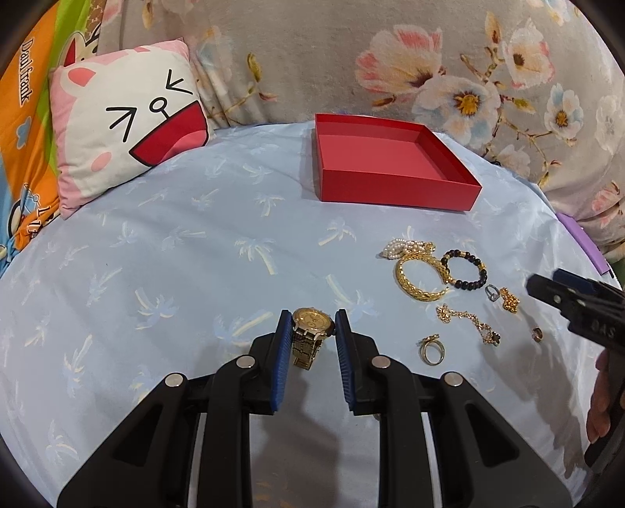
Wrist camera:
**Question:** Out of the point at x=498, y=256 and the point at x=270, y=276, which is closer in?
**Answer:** The point at x=270, y=276 is closer.

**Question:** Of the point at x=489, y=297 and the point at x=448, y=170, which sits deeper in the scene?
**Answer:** The point at x=448, y=170 sits farther back.

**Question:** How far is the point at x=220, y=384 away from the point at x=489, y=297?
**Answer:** About 25.7 cm, straight-line.

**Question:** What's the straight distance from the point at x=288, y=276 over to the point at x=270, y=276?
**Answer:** Just about 1.5 cm.

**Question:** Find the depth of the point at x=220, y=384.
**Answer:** 6.1 cm, roughly.

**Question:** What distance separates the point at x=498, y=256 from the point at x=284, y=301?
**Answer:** ~28.2 cm

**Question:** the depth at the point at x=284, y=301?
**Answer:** Somewhere near 18.5 cm.

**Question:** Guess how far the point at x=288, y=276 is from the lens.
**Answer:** Maybe 20.4 cm.

